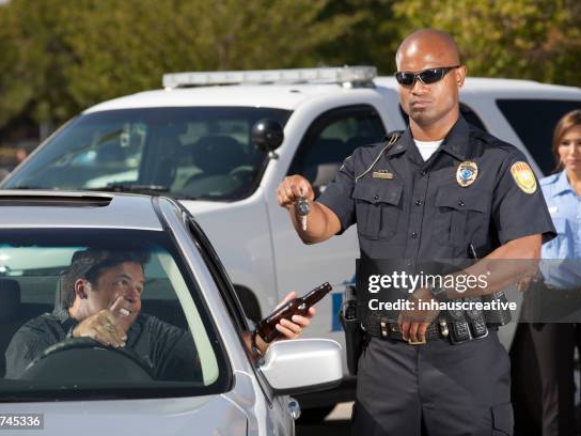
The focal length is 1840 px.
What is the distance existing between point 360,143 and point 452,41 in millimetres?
4066

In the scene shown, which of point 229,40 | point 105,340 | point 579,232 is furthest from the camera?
point 229,40

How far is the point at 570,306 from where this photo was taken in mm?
8332

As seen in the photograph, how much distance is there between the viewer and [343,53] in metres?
48.8

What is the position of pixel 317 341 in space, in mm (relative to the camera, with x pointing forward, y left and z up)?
(5125, -76, -343)

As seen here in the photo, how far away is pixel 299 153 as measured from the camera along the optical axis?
9.58 m

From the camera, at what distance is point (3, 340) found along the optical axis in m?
5.09

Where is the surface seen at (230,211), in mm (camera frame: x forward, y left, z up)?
(9075, 297, 34)

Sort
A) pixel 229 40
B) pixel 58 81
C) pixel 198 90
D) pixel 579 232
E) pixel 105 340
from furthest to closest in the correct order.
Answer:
pixel 58 81 → pixel 229 40 → pixel 198 90 → pixel 579 232 → pixel 105 340

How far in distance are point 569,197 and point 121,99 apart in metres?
3.18

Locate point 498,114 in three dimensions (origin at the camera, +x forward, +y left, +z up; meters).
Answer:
(10.80, -1.22, 0.61)

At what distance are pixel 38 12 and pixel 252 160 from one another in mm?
56738

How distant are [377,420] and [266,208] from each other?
3.61 meters

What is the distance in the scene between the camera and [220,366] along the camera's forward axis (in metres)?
4.93

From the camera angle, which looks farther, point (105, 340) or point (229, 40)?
point (229, 40)

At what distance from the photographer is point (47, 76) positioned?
77.7 metres

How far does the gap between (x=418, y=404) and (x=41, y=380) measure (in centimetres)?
130

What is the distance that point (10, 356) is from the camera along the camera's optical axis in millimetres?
5003

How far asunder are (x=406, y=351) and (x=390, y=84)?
16.1ft

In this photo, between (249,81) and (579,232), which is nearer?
(579,232)

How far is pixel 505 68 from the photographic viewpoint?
2983 centimetres

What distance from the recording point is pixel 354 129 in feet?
32.8

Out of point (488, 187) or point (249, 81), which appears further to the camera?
point (249, 81)
